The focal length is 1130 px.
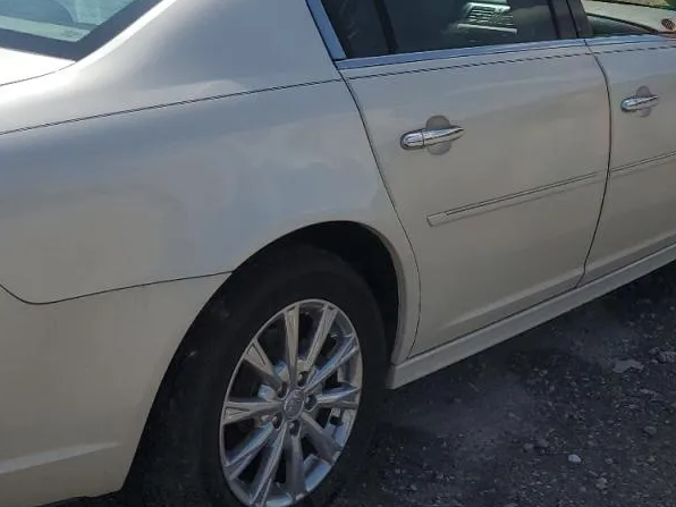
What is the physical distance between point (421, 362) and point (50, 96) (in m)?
1.42

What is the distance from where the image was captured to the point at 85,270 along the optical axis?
2239mm

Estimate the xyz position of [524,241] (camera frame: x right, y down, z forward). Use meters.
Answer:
(0.54, -0.04, 3.41)

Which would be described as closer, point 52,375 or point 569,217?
point 52,375

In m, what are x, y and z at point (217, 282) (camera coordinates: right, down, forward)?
(-0.26, 0.06, 2.46)

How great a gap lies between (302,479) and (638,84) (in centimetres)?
177

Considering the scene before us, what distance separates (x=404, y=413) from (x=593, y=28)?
55.1 inches

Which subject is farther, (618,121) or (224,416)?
(618,121)

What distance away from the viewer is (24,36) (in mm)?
2588

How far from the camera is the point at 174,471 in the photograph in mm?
2582

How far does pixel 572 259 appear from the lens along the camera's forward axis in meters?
3.70

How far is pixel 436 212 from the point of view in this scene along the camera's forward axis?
304 cm

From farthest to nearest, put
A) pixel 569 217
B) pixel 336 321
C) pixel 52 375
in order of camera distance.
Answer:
1. pixel 569 217
2. pixel 336 321
3. pixel 52 375

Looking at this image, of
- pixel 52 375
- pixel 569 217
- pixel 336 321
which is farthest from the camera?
pixel 569 217

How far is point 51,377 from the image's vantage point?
2.26m

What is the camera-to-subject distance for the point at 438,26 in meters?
3.24

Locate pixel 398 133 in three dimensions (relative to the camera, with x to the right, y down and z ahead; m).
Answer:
(0.15, -0.31, 2.91)

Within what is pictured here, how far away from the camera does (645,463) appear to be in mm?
3495

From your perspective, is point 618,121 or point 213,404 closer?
point 213,404

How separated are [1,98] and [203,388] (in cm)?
78

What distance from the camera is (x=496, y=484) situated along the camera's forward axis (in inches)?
130

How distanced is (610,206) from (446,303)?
33.3 inches

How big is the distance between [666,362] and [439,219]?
4.85ft
